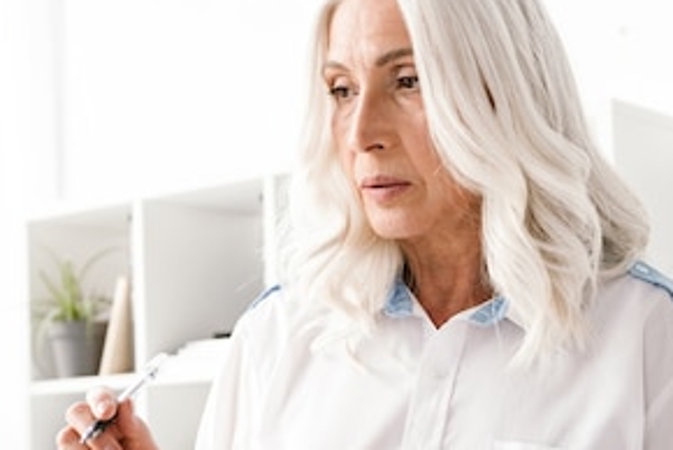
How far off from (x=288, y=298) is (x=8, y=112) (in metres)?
2.02

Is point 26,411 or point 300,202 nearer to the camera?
point 300,202

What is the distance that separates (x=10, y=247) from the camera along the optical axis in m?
3.42

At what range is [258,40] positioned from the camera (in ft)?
10.5

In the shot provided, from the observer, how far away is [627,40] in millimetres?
2491

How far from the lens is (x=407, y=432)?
1.48 metres

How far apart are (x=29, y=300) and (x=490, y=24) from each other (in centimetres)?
181

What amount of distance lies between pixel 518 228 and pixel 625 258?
153 millimetres

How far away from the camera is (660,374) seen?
4.83 ft

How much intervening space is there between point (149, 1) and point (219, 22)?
0.26m

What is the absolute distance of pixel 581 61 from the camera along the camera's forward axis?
2547 millimetres

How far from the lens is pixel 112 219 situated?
316 centimetres

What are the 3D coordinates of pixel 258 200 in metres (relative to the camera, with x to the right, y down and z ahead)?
(-0.16, -0.05, 2.92)

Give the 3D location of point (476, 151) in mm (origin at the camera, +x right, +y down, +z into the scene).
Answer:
(150, -78, 1524)

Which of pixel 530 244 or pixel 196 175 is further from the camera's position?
pixel 196 175

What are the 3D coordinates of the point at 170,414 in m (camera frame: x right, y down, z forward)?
(-0.33, 0.38, 2.83)

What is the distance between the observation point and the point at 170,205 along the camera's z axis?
2.95 m

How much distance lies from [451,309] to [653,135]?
77 cm

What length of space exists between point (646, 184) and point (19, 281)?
162 cm

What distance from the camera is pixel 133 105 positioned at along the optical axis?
3455mm

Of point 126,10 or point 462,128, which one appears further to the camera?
point 126,10
